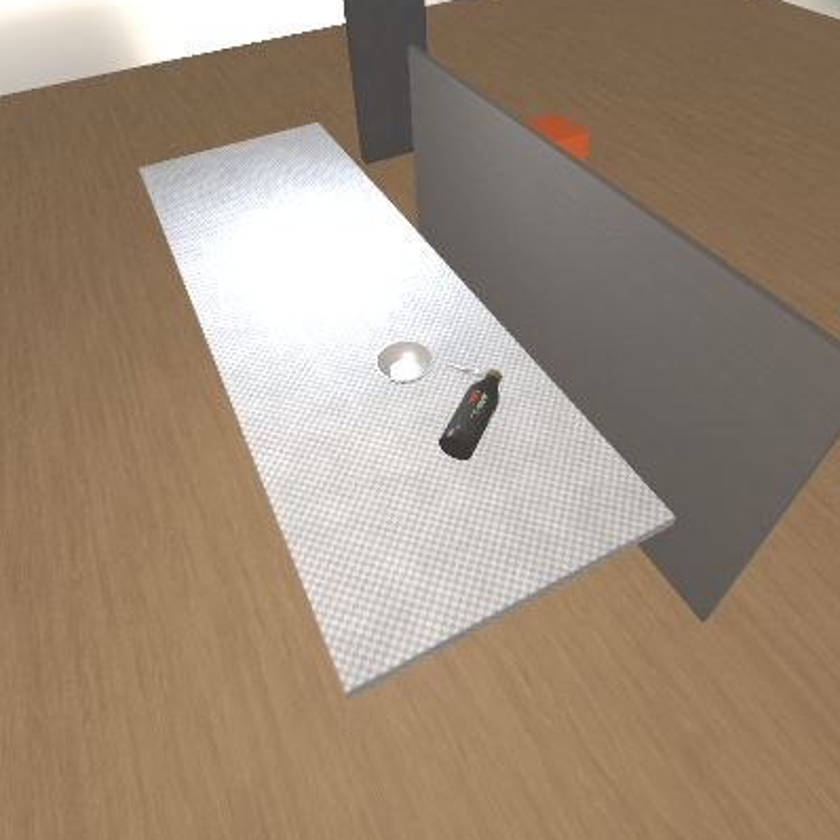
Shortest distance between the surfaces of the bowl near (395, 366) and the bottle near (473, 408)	3.4in
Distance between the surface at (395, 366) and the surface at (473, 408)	8.8in
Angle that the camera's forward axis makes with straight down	39°
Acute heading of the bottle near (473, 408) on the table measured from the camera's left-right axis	64°
